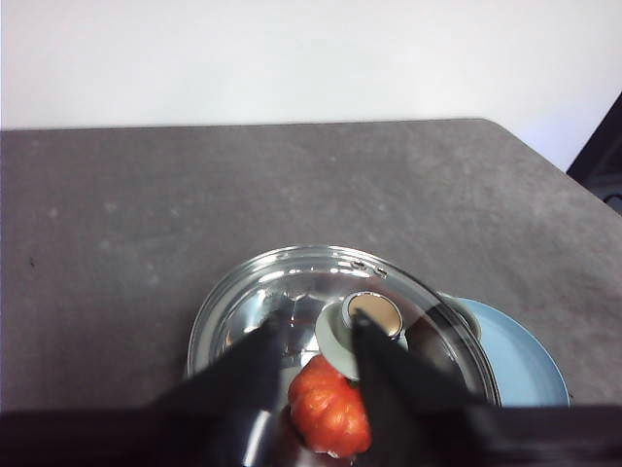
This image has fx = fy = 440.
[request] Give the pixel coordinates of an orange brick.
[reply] Not in view.
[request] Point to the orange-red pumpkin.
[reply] (x=329, y=413)
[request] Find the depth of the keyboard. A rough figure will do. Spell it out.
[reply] Can't see any keyboard.
